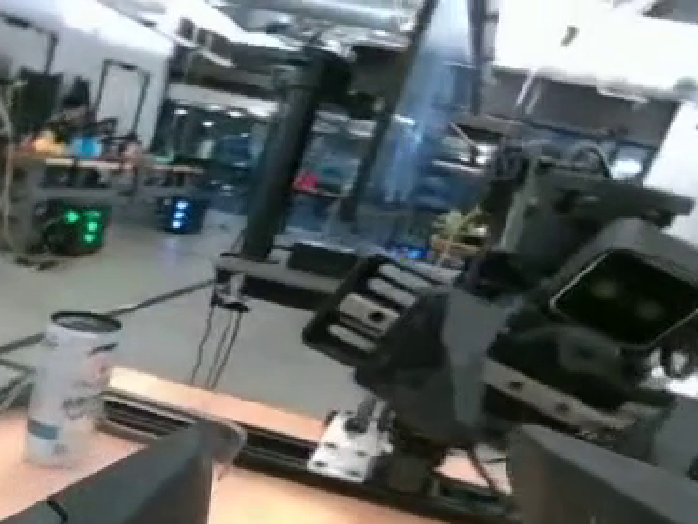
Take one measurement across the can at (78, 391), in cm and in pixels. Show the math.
Physical size ≈ 5.5 cm
Opposite edges: (35, 381), (104, 397)
Size in pixels = √((104 − 35)² + (397 − 381)²) = 71 px
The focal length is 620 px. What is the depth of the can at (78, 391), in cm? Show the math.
Depth = focal length × physical size / size in pixels = 620 × 5.5 / 71 = 48.0 cm
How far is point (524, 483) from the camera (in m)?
0.10
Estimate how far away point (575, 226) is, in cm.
24.4
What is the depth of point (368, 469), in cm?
59.5
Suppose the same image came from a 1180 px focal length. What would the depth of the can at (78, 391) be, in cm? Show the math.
Depth = focal length × physical size / size in pixels = 1180 × 5.5 / 71 = 91.4 cm
